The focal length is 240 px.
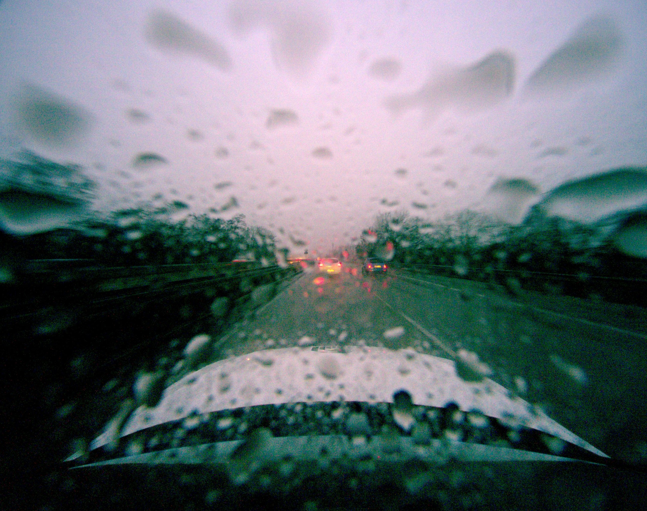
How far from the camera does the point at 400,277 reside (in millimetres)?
17689

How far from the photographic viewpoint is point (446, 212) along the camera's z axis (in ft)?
89.0

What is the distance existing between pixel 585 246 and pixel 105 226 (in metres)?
41.1

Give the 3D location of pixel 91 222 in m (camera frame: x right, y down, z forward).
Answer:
(-20.32, -2.70, 20.78)

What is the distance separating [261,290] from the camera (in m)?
10.8

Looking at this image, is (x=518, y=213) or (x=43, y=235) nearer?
(x=518, y=213)

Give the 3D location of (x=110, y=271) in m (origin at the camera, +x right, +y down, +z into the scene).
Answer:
(-3.95, 0.31, 4.39)

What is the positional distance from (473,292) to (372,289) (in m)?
8.53

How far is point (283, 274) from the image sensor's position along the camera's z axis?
2027 cm

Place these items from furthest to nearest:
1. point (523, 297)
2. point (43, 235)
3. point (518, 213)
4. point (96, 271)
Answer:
point (43, 235), point (518, 213), point (523, 297), point (96, 271)

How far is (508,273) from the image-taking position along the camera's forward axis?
13.2m

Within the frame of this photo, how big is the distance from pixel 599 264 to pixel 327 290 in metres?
21.9

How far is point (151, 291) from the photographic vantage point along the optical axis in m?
5.50

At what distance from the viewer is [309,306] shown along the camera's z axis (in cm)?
722

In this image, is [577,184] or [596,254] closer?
[596,254]

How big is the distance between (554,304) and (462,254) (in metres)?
22.9

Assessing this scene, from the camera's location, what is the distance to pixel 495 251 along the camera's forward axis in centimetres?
2221

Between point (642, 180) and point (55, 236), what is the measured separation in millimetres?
39219

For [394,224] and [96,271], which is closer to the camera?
[96,271]

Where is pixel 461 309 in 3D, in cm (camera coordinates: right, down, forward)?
(372, 153, 676)

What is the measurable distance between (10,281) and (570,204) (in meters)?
31.5

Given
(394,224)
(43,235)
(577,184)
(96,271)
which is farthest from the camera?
(394,224)

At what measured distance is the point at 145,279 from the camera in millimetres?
5492
